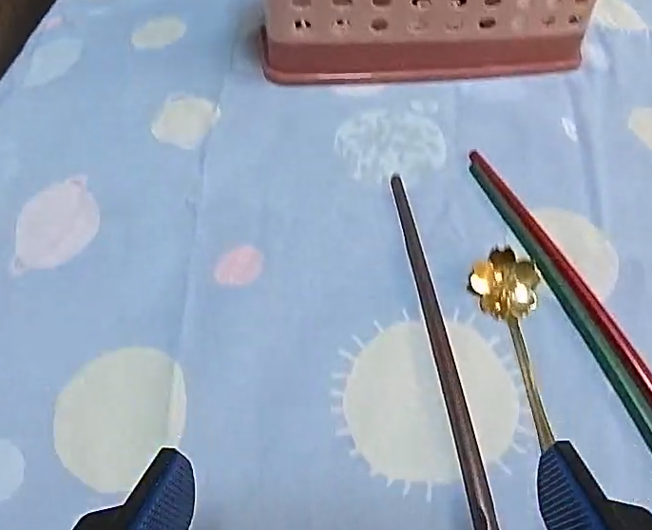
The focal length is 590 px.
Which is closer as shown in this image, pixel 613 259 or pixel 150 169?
pixel 613 259

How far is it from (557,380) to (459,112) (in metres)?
0.143

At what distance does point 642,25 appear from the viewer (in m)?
0.346

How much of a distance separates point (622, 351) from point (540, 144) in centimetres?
11.3

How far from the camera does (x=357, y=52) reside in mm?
280

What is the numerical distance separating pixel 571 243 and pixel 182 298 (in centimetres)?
15.9

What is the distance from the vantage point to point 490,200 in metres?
0.243

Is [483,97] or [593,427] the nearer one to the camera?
[593,427]

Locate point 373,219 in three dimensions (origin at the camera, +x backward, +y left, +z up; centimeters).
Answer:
(-23.7, -1.9, 1.8)

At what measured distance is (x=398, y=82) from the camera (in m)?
0.287

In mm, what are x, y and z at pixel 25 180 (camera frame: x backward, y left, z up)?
(-254, 145, 42)

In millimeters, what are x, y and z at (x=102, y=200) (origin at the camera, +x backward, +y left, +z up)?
(-244, 99, 29)

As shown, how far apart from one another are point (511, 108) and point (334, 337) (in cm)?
15.9

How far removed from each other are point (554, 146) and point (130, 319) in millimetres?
206

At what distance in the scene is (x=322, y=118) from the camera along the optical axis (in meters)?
0.273

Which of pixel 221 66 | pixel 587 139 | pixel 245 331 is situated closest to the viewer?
pixel 245 331

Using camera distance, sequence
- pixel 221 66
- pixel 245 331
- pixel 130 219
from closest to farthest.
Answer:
1. pixel 245 331
2. pixel 130 219
3. pixel 221 66

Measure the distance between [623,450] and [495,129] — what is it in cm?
16.2

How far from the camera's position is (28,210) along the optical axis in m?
0.243

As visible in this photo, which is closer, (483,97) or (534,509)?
(534,509)

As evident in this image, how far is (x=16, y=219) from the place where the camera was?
0.788ft

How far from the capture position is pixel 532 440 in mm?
182

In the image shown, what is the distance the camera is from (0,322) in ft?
0.689
